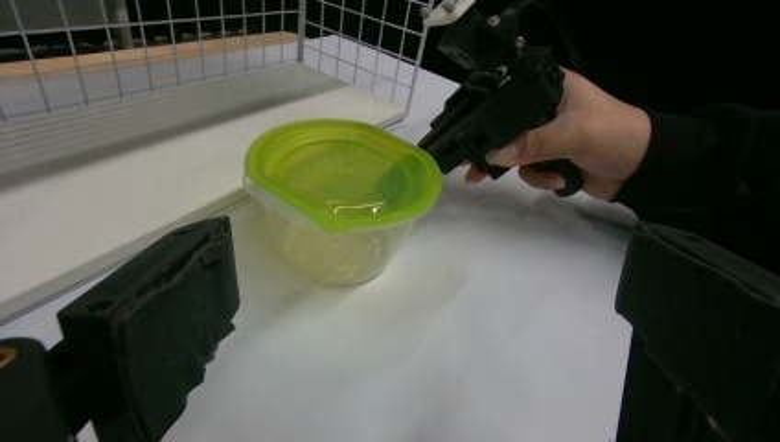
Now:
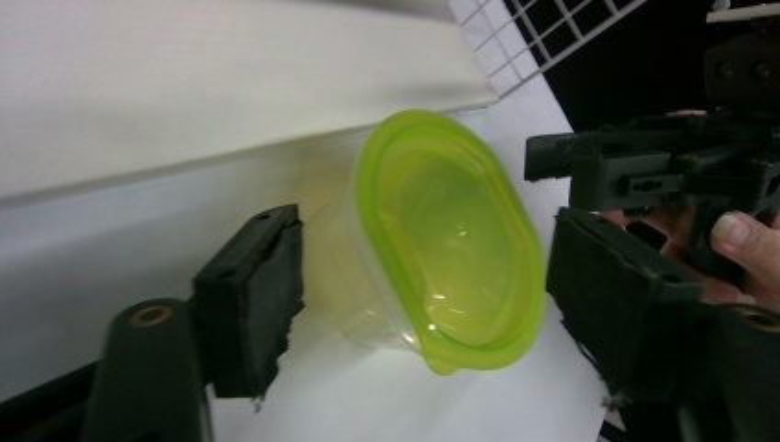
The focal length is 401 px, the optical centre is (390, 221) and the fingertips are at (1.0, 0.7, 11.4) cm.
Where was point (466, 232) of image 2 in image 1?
[353, 169]
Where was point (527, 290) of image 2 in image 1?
[420, 169]
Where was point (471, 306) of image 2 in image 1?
[384, 196]
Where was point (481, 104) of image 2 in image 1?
[392, 118]
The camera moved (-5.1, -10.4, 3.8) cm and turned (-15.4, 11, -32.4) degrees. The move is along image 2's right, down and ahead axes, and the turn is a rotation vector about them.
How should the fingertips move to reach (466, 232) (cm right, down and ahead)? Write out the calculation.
Same point in image 1: (353, 169)
Lens distortion: small
With the camera's turn undone = (353, 169) rotated by (15.4, -11, 32.4) degrees = (341, 19)
Disparity in y = 19 - 232 = -213 px
Pixels from centre = 19 - 221 = -202 px
Depth = (focal length × move down - pixels from centre × move ahead) / disparity = (401 × (-10.4) - (-202) × 3.8) / (-213) = (-4170.4 - (-767.6)) / (-213) = -3402.8 / (-213) = 16.0 cm
Right of the camera = (x - centre x) × depth / focal length = (466 - 390) × 16.0 / 401 = 3.0 cm
Down from the camera = (y - centre y) × depth / focal length = (232 - 221) × 16.0 / 401 = 0.4 cm
Offset = (right, down, depth) - fingertips = (3.0, 0.4, 16.0) - (1.0, 0.7, 11.4) = (2.0, -0.3, 4.6) cm
Would the fingertips close on that exact spot? no
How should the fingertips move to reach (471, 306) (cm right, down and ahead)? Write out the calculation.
Same point in image 1: (384, 196)
Lens distortion: small
With the camera's turn undone = (384, 196) rotated by (15.4, -11, 32.4) degrees = (354, 66)
Disparity in y = 66 - 306 = -240 px
Pixels from centre = 66 - 221 = -155 px
Depth = (focal length × move down - pixels from centre × move ahead) / disparity = (401 × (-10.4) - (-155) × 3.8) / (-240) = (-4170.4 - (-589)) / (-240) = -3581.4 / (-240) = 14.9 cm
Right of the camera = (x - centre x) × depth / focal length = (471 - 390) × 14.9 / 401 = 3.0 cm
Down from the camera = (y - centre y) × depth / focal length = (306 - 221) × 14.9 / 401 = 3.2 cm
Offset = (right, down, depth) - fingertips = (3.0, 3.2, 14.9) - (1.0, 0.7, 11.4) = (2.0, 2.5, 3.5) cm
Would the fingertips close on that exact spot? no
